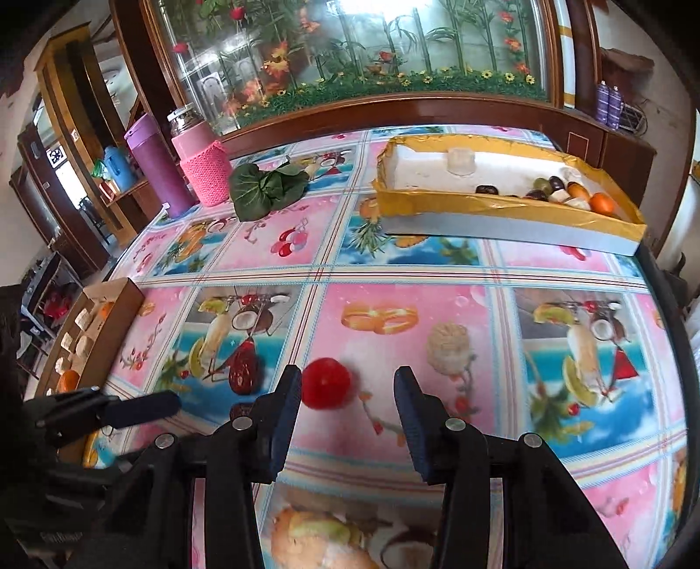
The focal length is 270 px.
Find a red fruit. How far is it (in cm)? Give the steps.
Location: (327, 382)
Edge pixels: (326, 357), (326, 409)
Apparent span = 409 - 357 = 52 px
Real span ≈ 2.9 cm
Distance = focal length · real span / apparent span = 270 · 2.9 / 52 = 15.1 cm
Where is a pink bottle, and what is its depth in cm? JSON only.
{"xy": [205, 164], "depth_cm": 34.4}
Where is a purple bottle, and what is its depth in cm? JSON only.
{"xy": [147, 145], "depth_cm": 31.9}
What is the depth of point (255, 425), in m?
0.075
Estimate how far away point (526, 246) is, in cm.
19.9
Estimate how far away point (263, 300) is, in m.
0.224
